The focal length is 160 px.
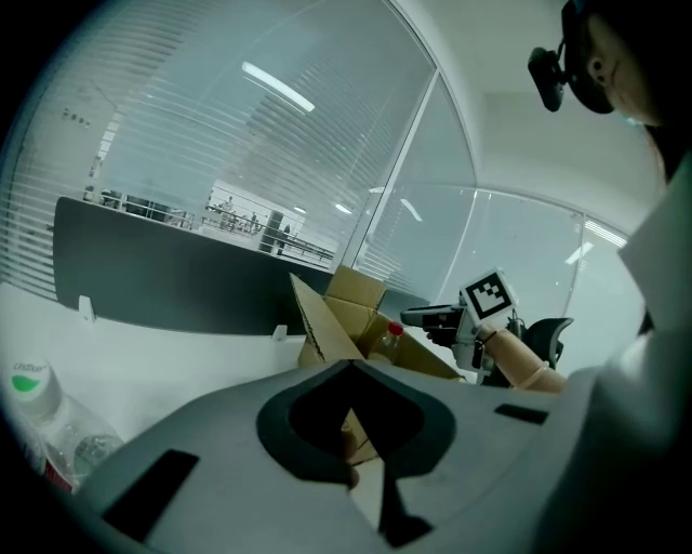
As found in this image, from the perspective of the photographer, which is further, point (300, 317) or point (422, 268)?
point (422, 268)

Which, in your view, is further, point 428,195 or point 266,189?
point 428,195

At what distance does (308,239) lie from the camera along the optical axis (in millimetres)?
509

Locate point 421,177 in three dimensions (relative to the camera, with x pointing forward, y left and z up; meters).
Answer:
(0.718, -0.370, 0.512)

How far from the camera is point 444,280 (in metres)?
1.470

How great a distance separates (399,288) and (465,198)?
44.13 inches

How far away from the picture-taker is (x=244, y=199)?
35.5 cm

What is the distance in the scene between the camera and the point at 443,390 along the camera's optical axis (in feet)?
0.198

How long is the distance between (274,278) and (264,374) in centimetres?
24.3

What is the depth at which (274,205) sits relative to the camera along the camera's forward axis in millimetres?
405

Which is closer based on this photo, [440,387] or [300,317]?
[440,387]

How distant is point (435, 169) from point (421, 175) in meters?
0.179

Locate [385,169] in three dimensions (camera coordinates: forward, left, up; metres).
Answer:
(0.577, -0.147, 0.438)

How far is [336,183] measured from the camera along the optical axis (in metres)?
0.488

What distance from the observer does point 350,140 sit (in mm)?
446

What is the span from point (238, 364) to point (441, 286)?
1.660 m

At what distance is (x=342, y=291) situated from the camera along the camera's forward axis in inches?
16.59

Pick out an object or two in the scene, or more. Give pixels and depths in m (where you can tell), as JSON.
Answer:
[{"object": "box", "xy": [347, 319], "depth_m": 0.458}, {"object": "red cap", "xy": [395, 329], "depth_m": 0.351}, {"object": "green cap", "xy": [38, 417]}]
